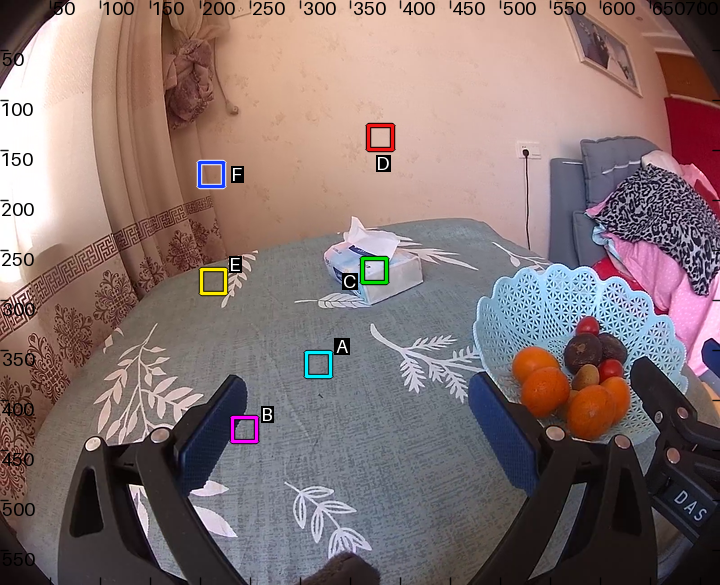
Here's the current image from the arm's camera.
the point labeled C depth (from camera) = 33.8 cm
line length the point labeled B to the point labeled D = 113.0 cm
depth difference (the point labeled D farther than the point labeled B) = 79.9 cm
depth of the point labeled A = 27.3 cm
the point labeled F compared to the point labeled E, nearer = the point labeled E
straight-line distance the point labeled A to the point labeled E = 32.7 cm
